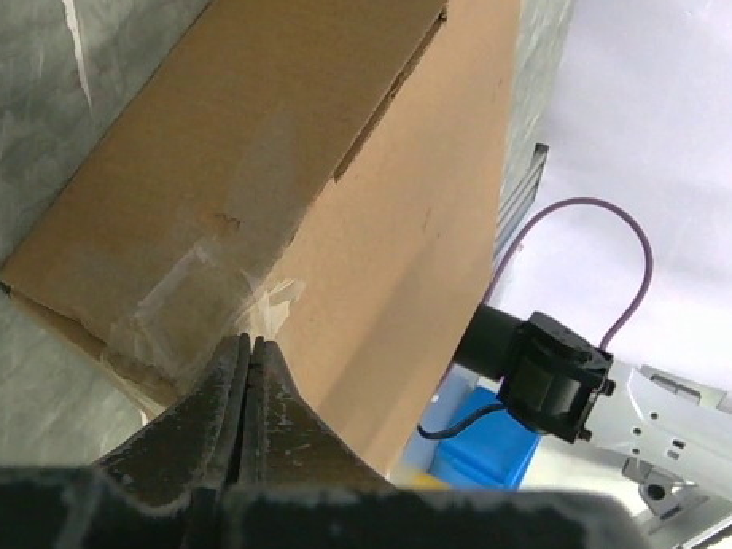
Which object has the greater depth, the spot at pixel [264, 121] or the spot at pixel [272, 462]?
spot at pixel [264, 121]
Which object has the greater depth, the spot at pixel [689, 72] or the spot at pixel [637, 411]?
spot at pixel [689, 72]
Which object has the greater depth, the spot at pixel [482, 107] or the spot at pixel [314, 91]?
spot at pixel [482, 107]
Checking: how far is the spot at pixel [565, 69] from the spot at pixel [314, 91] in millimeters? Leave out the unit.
672
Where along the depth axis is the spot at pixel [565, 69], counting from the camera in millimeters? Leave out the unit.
778
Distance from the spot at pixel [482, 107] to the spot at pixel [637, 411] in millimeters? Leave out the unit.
405
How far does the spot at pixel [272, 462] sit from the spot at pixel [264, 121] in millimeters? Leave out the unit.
107
